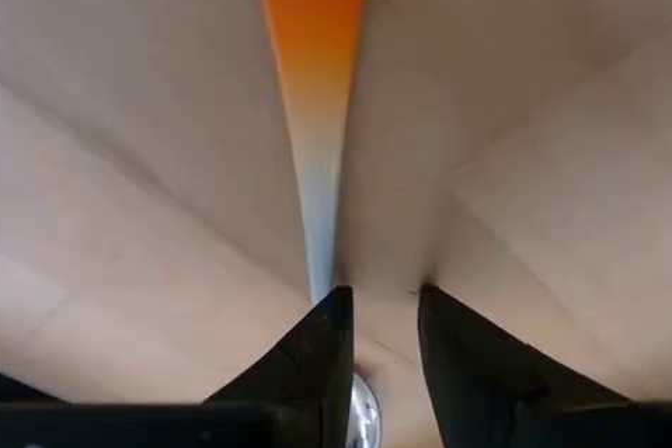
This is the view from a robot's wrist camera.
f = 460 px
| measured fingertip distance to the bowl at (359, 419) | 3 cm |
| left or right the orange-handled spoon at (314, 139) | left |
